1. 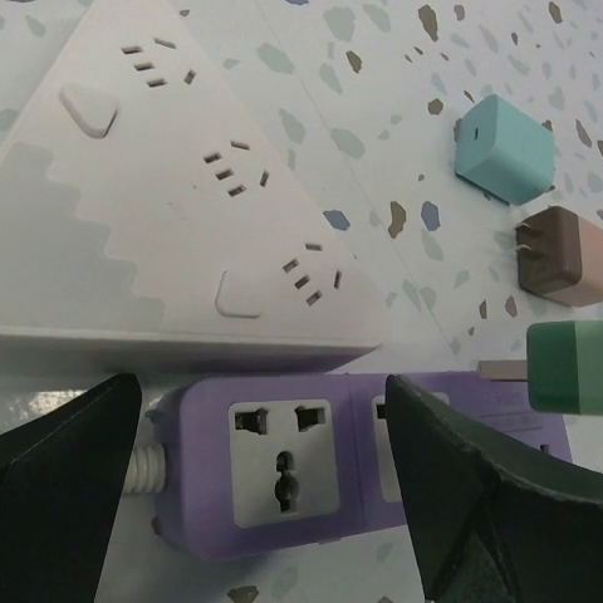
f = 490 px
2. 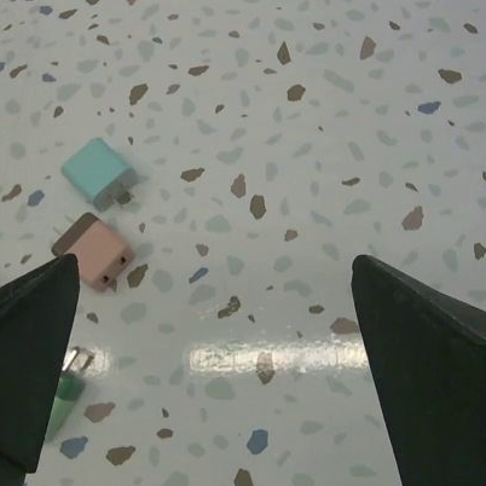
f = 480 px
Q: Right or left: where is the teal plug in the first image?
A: Right
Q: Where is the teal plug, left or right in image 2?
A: Left
